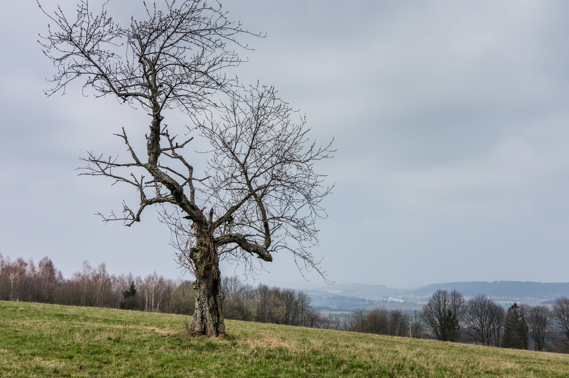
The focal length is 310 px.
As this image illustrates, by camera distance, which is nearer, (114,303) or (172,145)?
(172,145)

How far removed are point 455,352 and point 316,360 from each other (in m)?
14.9

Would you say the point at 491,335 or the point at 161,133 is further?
the point at 491,335

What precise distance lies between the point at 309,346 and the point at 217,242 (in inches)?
182

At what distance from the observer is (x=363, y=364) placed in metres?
8.57

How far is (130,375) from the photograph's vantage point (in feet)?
20.5

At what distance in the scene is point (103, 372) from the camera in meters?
6.28

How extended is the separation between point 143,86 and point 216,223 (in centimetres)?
523

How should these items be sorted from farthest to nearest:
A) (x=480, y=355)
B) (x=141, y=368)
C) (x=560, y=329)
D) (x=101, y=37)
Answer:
(x=560, y=329), (x=480, y=355), (x=101, y=37), (x=141, y=368)

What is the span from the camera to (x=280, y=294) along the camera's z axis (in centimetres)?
7996

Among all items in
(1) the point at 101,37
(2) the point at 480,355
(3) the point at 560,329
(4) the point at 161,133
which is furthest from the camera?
(3) the point at 560,329

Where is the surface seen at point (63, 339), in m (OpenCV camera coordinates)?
(-6.51, 4.42, 9.04)

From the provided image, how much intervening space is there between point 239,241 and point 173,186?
120 inches

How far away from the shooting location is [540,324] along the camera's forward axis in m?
63.9

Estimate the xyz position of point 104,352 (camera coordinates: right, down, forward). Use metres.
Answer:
(-4.61, 4.18, 7.88)

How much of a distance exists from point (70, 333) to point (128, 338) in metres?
2.66

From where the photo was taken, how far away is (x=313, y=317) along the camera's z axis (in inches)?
3105

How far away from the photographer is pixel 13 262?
77566 mm

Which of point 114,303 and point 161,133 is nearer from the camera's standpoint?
point 161,133

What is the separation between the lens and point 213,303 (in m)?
10.3

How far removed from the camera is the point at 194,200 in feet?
35.8

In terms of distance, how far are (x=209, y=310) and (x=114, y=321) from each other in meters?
12.7

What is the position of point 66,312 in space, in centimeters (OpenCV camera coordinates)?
(-1551, 882, 2194)
